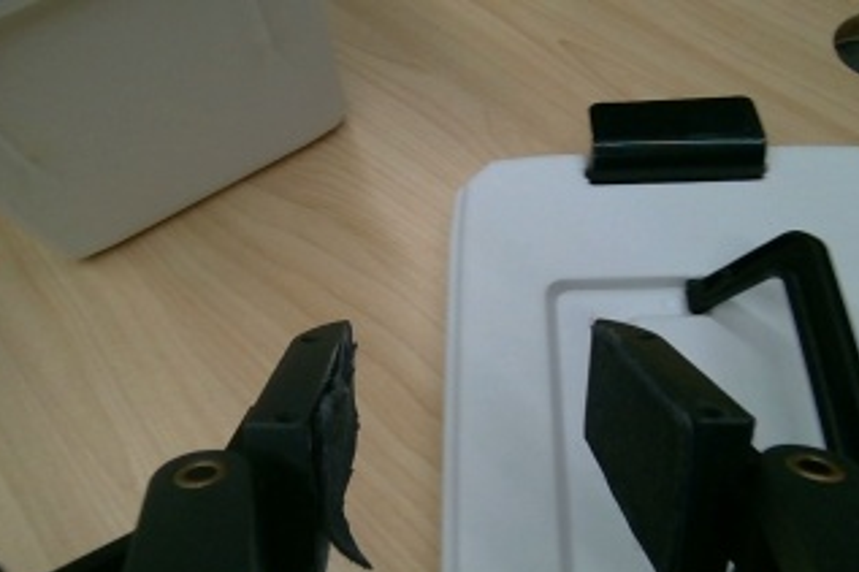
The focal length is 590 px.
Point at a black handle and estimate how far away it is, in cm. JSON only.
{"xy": [800, 291], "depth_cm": 15.1}
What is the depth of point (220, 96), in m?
0.246
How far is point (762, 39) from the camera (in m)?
0.295
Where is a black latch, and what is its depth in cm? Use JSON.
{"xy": [673, 134], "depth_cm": 23.2}
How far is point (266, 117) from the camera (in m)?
0.268
